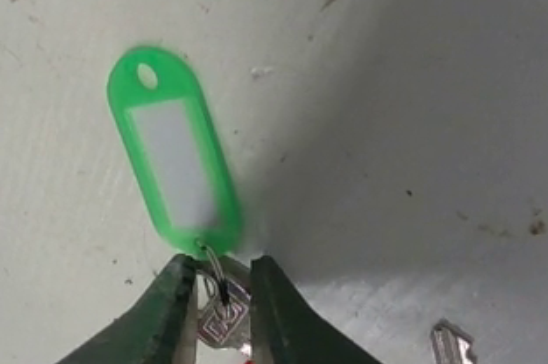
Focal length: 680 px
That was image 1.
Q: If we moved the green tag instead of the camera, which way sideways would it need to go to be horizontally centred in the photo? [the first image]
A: right
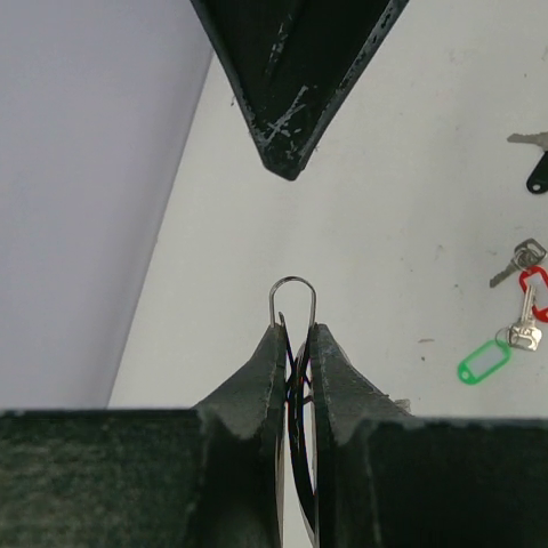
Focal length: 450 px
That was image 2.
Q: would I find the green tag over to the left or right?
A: right
